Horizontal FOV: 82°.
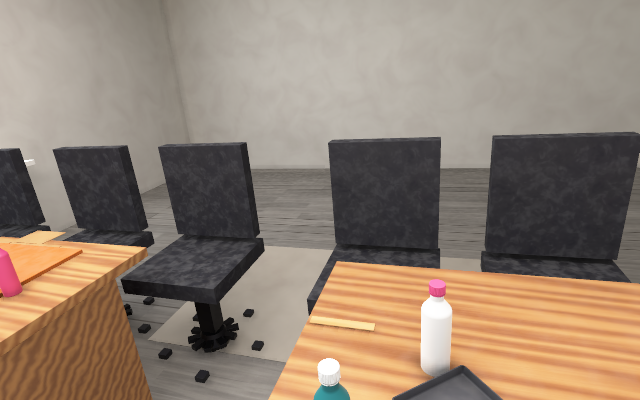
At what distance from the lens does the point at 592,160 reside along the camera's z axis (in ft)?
4.533

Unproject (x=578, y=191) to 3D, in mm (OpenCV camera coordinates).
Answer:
(998, -33, 1431)

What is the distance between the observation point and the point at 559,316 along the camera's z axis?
0.918m

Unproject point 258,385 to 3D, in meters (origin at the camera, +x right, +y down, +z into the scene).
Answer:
(-0.289, 0.871, 1.741)

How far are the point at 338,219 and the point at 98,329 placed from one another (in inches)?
41.32

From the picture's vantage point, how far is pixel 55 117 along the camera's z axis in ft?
12.431

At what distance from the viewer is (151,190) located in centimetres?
503.1

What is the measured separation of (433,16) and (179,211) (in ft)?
12.485

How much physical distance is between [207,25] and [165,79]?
96.7 centimetres

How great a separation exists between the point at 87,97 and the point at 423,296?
14.611 feet

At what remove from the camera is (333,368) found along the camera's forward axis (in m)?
0.532

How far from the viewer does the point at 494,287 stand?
1.054 m

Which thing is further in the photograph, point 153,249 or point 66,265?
point 153,249

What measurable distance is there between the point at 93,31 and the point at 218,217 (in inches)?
141.61

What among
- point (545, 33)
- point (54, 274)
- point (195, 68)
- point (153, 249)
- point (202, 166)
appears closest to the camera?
point (54, 274)

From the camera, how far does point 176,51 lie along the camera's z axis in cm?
540.4

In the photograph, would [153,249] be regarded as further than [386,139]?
Yes

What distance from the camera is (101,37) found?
4.285m

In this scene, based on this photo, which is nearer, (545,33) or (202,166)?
(202,166)

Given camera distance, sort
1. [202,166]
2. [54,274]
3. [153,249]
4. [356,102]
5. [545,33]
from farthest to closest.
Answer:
[356,102], [545,33], [153,249], [202,166], [54,274]

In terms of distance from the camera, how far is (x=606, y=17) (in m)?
3.878

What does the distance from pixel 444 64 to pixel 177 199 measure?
12.203 feet

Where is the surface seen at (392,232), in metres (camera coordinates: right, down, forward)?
(0.335, 0.150, 1.713)
